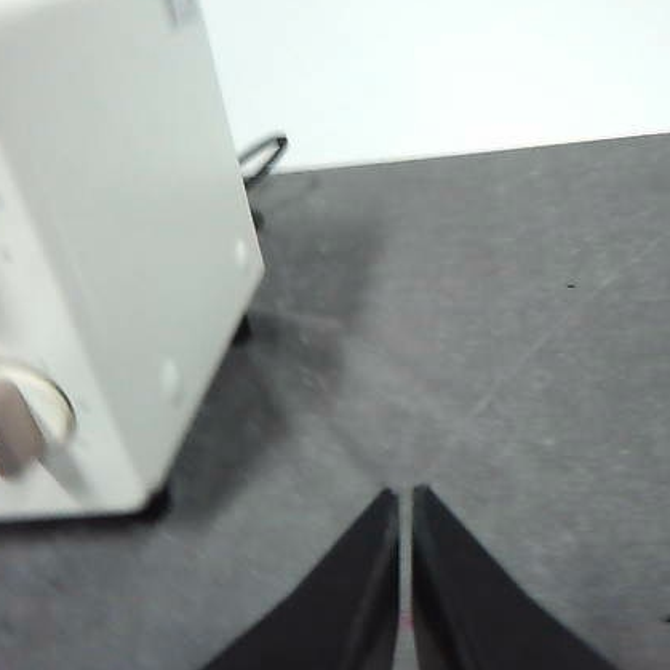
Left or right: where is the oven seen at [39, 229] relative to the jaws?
Left.

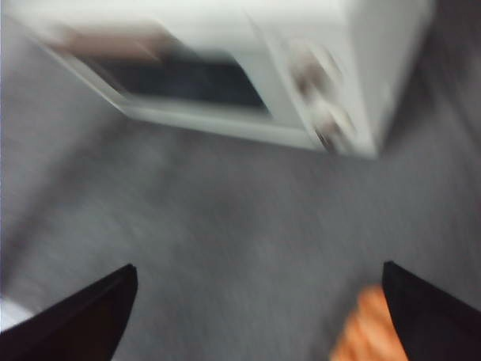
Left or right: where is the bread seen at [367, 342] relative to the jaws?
Right.

